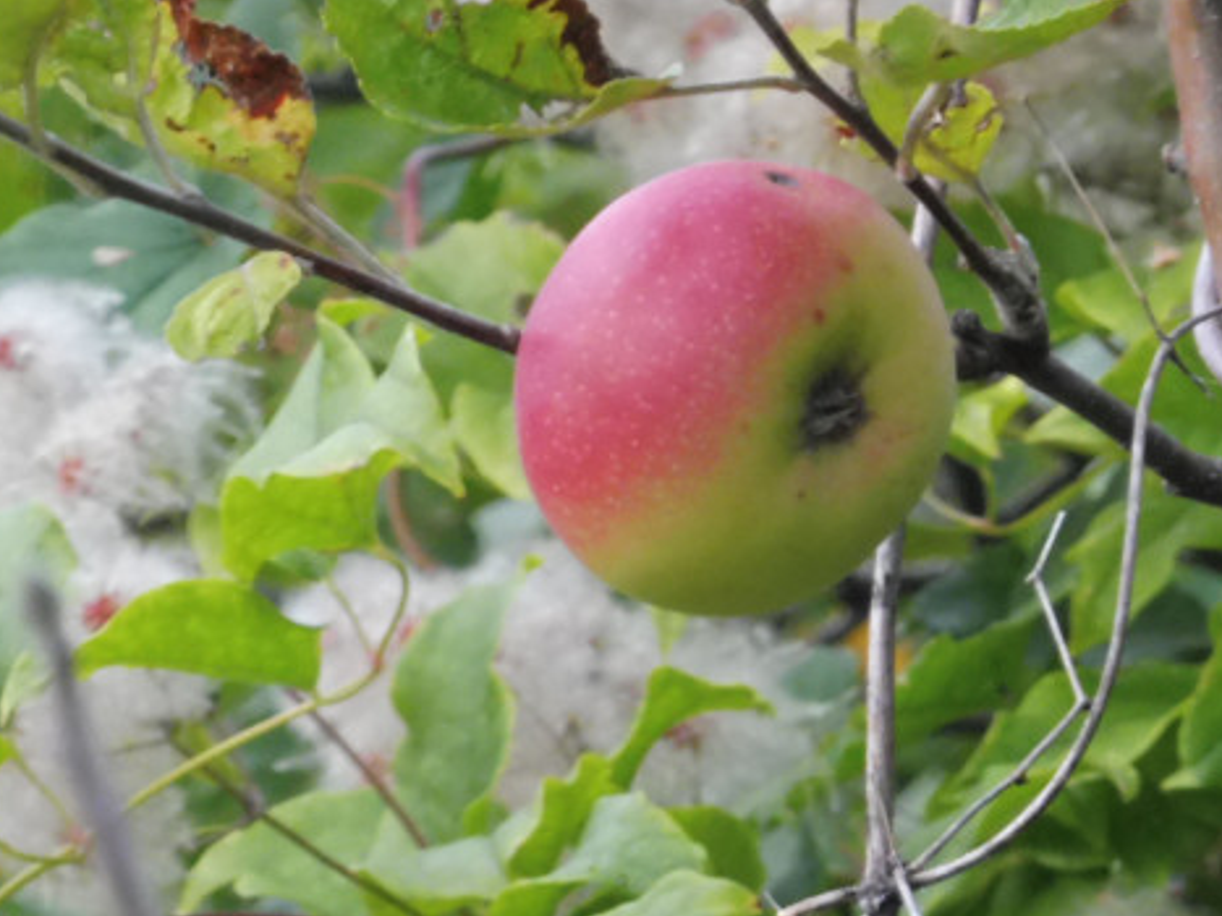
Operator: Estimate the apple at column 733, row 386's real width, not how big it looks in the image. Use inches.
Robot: roughly 2.5 inches
